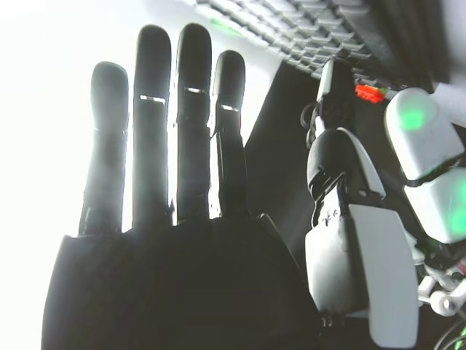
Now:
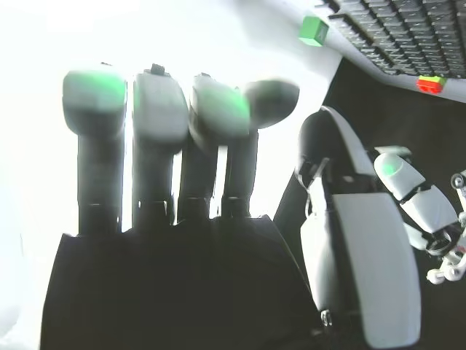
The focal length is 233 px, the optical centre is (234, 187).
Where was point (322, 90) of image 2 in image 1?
[263, 88]
